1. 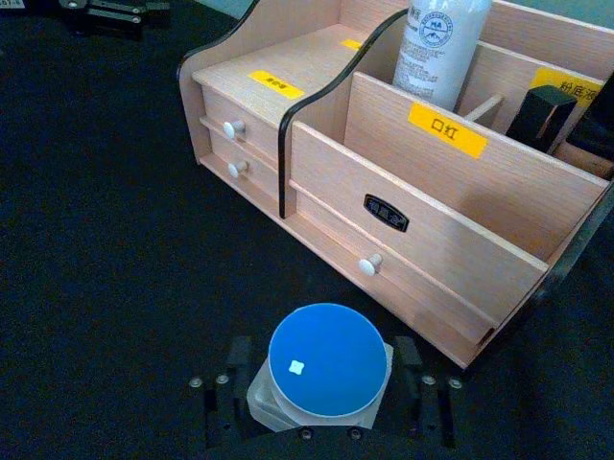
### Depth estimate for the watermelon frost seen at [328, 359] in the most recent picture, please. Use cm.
Approximately 16.7 cm

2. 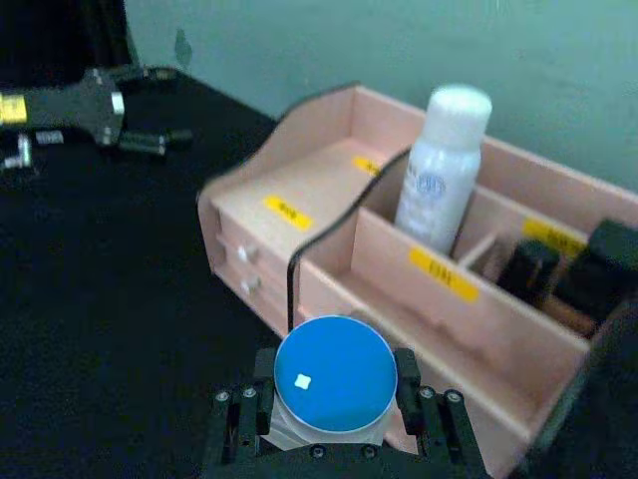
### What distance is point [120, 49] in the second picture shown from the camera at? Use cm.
Approximately 86.2 cm

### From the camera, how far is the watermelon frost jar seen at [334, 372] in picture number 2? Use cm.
Approximately 15.1 cm

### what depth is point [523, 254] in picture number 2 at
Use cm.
Approximately 23.0 cm

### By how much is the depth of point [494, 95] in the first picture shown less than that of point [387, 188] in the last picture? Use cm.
5.1 cm

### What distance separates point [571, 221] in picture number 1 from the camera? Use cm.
Approximately 19.7 cm

